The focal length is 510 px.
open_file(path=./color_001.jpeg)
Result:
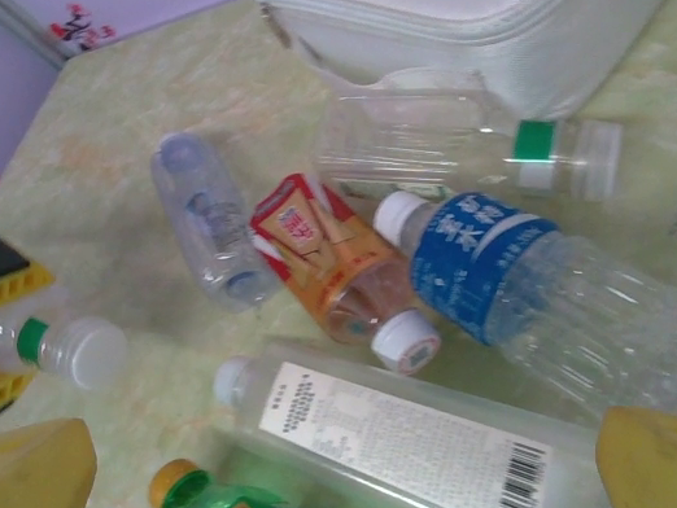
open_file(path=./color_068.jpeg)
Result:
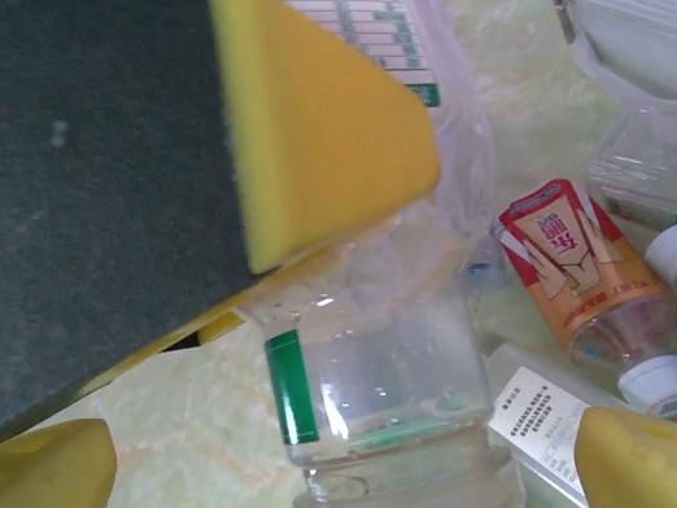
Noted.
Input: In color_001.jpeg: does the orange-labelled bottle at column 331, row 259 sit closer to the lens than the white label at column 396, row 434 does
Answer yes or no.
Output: No.
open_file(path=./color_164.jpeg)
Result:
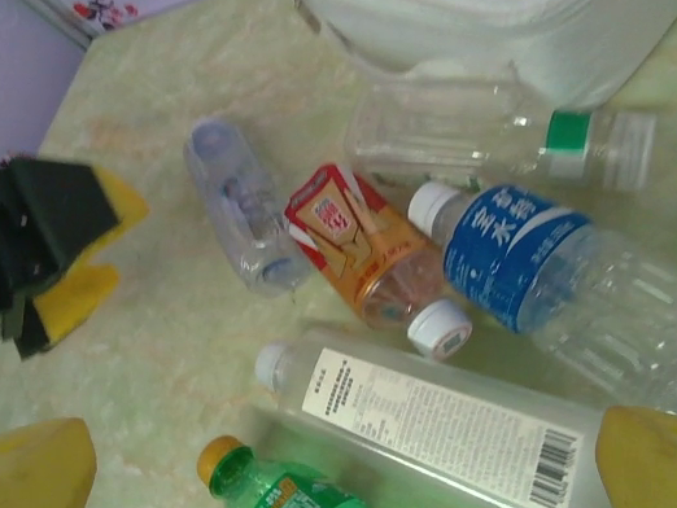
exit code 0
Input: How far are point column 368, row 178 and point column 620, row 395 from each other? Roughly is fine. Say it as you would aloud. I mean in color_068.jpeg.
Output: Twenty-three centimetres.
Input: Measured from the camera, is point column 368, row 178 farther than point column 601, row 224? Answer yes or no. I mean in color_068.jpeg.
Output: No.
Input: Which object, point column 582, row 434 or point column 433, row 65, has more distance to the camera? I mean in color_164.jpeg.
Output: Point column 433, row 65.
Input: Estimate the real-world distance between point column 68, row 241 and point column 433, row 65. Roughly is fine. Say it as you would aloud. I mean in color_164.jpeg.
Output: Twenty-two centimetres.
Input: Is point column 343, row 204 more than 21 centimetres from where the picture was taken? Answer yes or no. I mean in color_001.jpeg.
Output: Yes.
